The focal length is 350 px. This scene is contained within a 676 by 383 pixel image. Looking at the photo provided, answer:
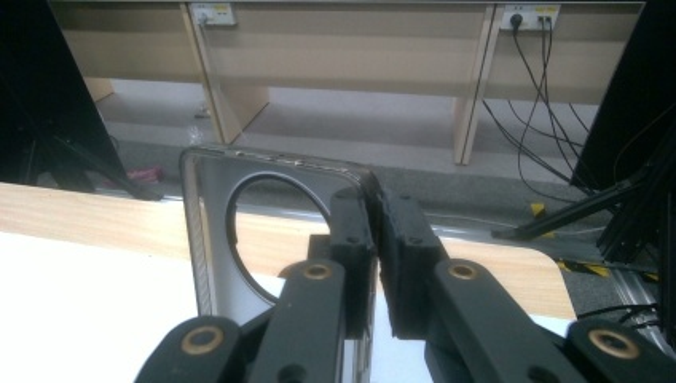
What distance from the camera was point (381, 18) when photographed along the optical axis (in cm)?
132.2

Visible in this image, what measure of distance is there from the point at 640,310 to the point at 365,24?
127.8 cm

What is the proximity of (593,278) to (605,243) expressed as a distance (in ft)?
0.429

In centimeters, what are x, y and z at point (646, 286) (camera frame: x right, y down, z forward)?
(91.5, 28.0, 102.0)

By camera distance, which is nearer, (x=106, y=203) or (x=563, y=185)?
(x=106, y=203)

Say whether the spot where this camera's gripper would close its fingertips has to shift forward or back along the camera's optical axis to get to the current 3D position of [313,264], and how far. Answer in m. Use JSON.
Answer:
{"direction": "back", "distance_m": 0.040}

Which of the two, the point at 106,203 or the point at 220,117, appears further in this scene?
the point at 220,117

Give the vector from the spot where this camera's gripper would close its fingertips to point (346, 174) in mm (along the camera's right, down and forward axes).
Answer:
(-6, -12, 5)

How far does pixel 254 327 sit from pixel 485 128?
2.025m

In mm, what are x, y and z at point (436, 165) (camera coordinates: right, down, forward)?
(463, -126, 1634)

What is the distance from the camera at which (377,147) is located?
1.777 m

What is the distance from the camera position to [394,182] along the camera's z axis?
1.535 meters

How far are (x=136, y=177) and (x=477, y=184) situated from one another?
150.3 centimetres

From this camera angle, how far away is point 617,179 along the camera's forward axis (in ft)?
3.707

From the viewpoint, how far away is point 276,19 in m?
1.382

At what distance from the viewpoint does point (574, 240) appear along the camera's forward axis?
1181 millimetres

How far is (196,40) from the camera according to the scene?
1.478 meters

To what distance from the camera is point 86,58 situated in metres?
1.665

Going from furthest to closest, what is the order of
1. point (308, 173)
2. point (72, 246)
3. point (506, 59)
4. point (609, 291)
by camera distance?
point (506, 59), point (609, 291), point (72, 246), point (308, 173)

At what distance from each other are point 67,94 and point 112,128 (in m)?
0.934

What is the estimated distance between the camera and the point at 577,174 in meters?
1.206

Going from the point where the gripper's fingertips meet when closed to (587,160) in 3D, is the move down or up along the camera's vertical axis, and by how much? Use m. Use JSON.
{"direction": "up", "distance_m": 0.113}

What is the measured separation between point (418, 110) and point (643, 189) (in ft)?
4.203

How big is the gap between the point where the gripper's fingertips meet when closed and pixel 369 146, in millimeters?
1701

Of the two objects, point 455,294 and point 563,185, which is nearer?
point 455,294

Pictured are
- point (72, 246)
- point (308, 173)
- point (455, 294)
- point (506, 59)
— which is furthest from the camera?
point (506, 59)

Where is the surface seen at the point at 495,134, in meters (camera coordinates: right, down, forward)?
(0.828, -0.301, 1.821)
